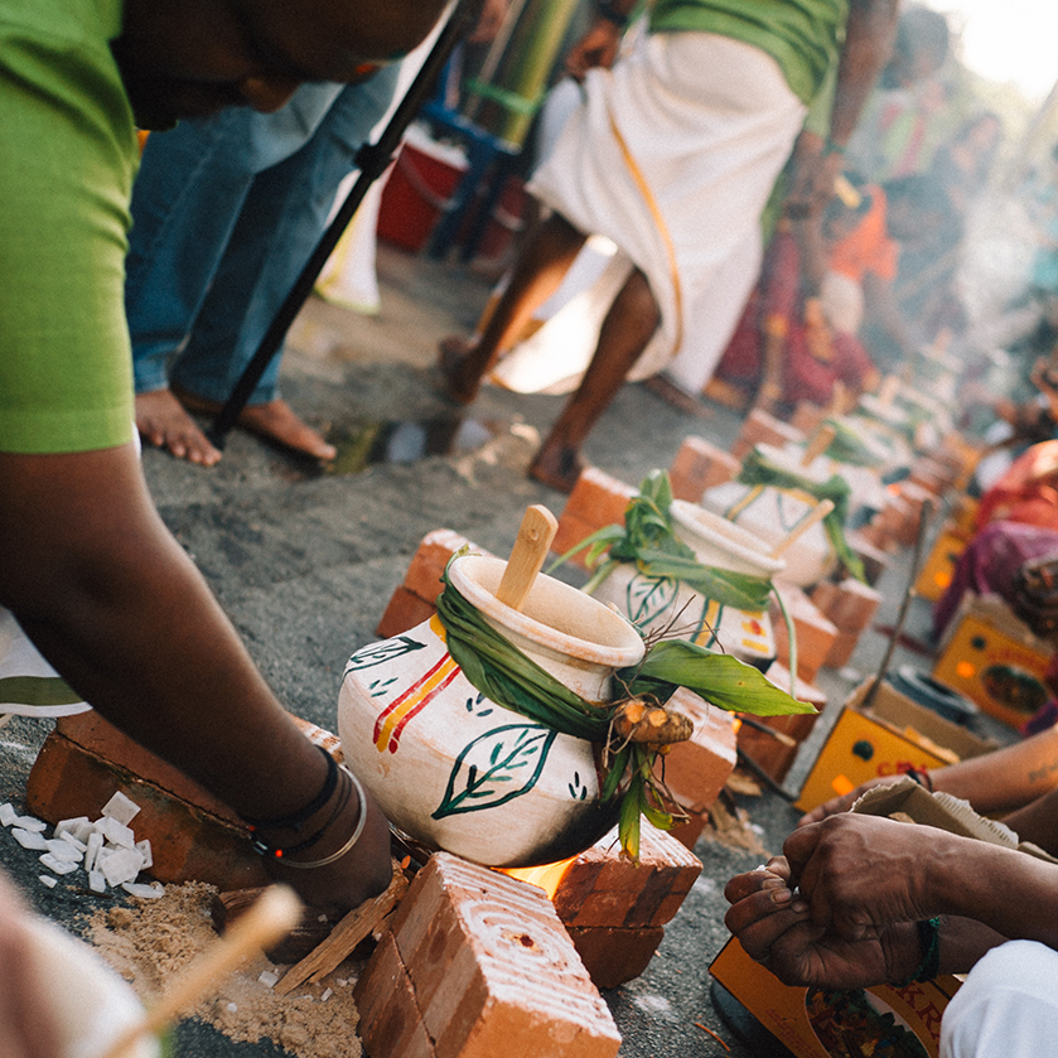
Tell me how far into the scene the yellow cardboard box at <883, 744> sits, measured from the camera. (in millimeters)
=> Around 1746 millimetres
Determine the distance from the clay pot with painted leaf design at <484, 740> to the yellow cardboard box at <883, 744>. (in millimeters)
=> Around 820 millimetres
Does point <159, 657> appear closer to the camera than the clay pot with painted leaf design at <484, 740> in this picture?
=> Yes
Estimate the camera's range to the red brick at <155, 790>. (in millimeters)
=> Around 1093 millimetres
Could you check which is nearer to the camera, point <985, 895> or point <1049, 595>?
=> Point <985, 895>
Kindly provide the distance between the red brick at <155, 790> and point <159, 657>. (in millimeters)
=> Around 283 millimetres
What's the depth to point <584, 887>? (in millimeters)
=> Around 1148 millimetres
